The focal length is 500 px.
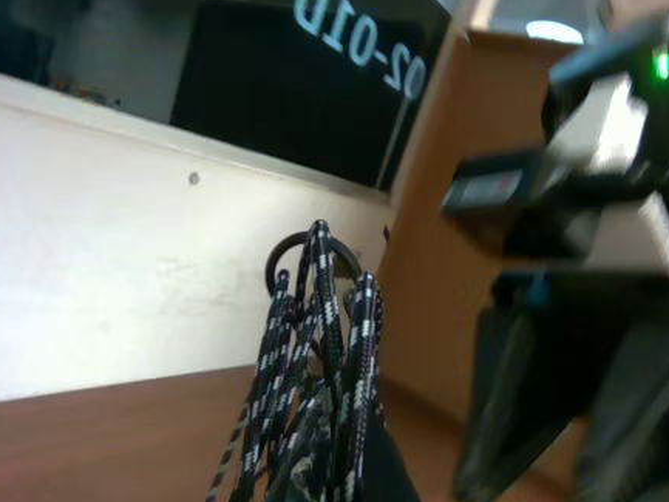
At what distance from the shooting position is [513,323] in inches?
7.80

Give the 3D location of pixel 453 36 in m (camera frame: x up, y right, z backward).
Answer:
(0.487, 0.271, -1.135)

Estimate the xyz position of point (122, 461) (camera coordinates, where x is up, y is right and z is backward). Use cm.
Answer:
(-25.5, -25.6, -60.9)

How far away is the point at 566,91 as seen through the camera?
0.720 ft

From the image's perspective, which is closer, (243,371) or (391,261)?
(243,371)

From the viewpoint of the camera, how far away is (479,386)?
0.626 ft

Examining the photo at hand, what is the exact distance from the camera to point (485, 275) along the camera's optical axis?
1.051 metres

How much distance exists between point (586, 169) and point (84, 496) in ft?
1.942

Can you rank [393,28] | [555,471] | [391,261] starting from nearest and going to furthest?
[555,471] → [393,28] → [391,261]

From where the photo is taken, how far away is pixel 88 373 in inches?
28.59

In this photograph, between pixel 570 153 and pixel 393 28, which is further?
pixel 393 28

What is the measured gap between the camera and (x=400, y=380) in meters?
1.158

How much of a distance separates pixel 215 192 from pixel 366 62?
0.431 metres

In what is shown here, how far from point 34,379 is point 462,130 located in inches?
36.12

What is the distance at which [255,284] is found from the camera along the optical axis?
0.913m

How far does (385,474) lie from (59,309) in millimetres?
696

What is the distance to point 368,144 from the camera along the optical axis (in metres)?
1.087

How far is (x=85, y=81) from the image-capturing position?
2.070ft

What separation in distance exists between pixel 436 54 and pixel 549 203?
109.9 centimetres

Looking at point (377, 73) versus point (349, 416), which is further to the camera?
point (377, 73)

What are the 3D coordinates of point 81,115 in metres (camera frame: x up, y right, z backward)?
(0.161, -0.299, -0.608)

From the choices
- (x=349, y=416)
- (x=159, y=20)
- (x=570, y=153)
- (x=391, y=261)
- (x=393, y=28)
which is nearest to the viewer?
(x=349, y=416)

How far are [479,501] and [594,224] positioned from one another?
0.347 ft
